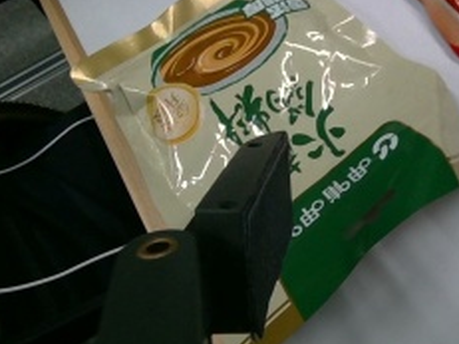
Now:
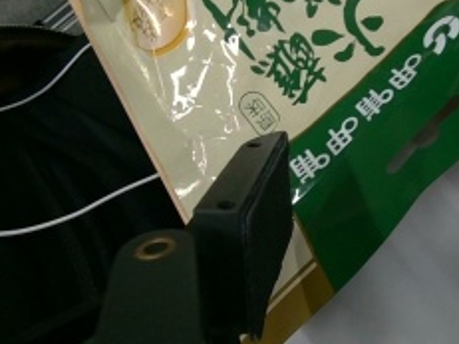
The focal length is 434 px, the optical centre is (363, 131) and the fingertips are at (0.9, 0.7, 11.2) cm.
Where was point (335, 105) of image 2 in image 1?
[307, 190]
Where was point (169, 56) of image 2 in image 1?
[181, 146]
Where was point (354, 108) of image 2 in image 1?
[321, 193]
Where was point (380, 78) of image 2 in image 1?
[341, 173]
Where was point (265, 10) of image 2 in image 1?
[258, 117]
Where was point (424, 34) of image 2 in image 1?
[373, 144]
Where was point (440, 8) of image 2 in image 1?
[384, 127]
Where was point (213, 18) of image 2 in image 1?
[219, 120]
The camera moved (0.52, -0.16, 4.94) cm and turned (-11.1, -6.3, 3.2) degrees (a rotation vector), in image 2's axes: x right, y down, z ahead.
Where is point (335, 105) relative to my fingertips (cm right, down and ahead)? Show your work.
Same point in image 1: (307, 190)
Lens distortion: small
Corrected for the turn = (307, 190) rotated by (11.1, 6.3, -3.2) degrees = (356, 107)
Parallax in x = 356 - 335 = 21 px
Pixels from centre = 356 - 363 = -7 px
Depth = (focal length × move right - pixels from centre × move ahead) / parallax = (434 × 0.52 - (-7) × 4.94) / 21 = (225.68 - (-34.58)) / 21 = 260.26 / 21 = 12.4 cm
Right of the camera = (x - centre x) × depth / focal length = (335 - 363) × 12.4 / 434 = -0.8 cm
Down from the camera = (y - centre y) × depth / focal length = (105 - 131) × 12.4 / 434 = -0.7 cm
From the fingertips = (right, down, depth) - fingertips = (-0.8, -0.7, 12.4) - (0.9, 0.7, 11.2) = (-1.7, -1.4, 1.2) cm
Between the fingers? no
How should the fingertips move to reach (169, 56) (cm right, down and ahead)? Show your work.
Same point in image 1: (181, 146)
Lens distortion: small
Corrected for the turn = (181, 146) rotated by (11.1, 6.3, -3.2) degrees = (232, 71)
Parallax in x = 232 - 169 = 63 px
Pixels from centre = 232 - 363 = -131 px
Depth = (focal length × move right - pixels from centre × move ahead) / parallax = (434 × 0.52 - (-131) × 4.94) / 63 = (225.68 - (-647.14)) / 63 = 872.82 / 63 = 13.9 cm
Right of the camera = (x - centre x) × depth / focal length = (169 - 363) × 13.9 / 434 = -6.2 cm
Down from the camera = (y - centre y) × depth / focal length = (56 - 131) × 13.9 / 434 = -2.4 cm
From the fingertips = (right, down, depth) - fingertips = (-6.2, -2.4, 13.9) - (0.9, 0.7, 11.2) = (-7.1, -3.1, 2.7) cm
Between the fingers? no
